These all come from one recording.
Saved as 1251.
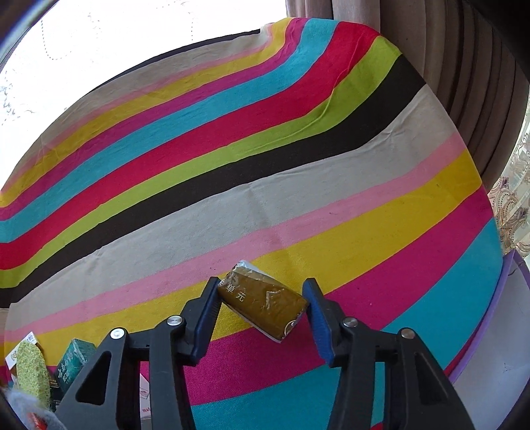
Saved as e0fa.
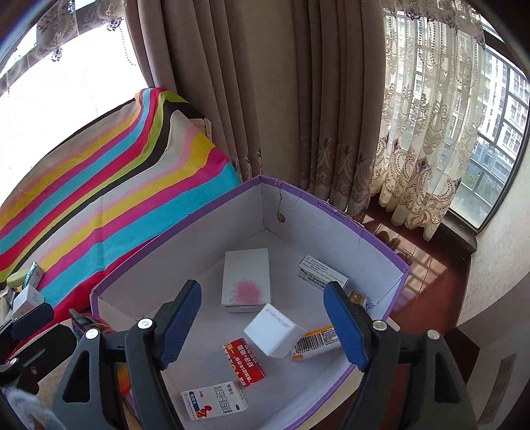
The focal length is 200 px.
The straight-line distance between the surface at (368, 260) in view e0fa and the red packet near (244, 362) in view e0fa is 19 centimetres.
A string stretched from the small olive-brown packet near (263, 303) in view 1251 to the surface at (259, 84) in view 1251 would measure 33 centimetres.
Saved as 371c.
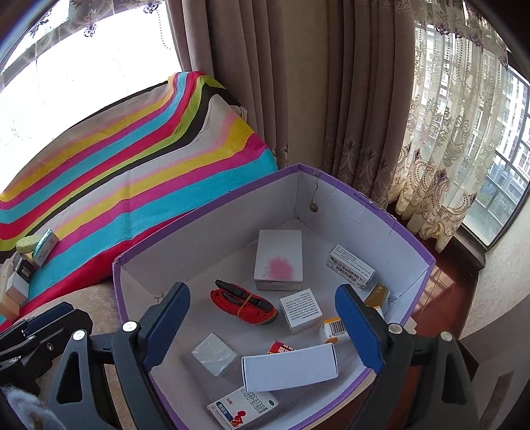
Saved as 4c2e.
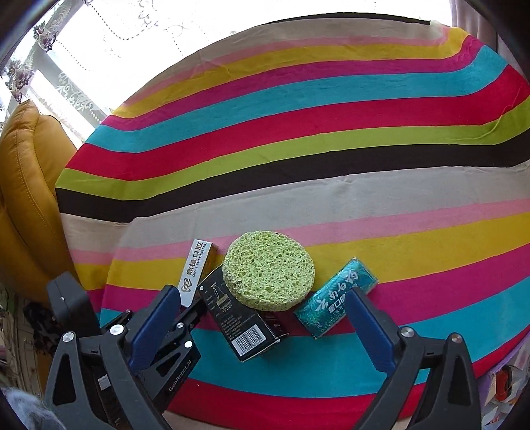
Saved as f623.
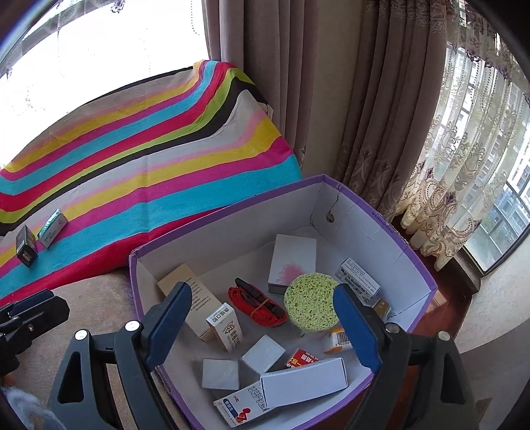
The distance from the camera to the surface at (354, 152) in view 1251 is 21 centimetres.
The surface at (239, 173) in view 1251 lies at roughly 21 centimetres from the camera.
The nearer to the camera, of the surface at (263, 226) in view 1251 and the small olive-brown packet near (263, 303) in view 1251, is the small olive-brown packet near (263, 303) in view 1251.
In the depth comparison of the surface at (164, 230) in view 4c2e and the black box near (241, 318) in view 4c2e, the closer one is the black box near (241, 318) in view 4c2e.
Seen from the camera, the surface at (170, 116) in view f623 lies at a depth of 46 centimetres.
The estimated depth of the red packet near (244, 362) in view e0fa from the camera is 19 centimetres.
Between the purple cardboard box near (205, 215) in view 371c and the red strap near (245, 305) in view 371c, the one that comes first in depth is the red strap.
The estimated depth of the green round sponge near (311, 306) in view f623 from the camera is 23 centimetres.
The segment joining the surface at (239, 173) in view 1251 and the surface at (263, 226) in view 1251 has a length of 8 centimetres.
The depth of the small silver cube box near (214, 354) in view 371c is 20 centimetres.
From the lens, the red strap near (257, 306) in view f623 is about 23 centimetres away.
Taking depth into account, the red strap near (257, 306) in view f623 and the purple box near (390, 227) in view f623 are 20 centimetres apart.
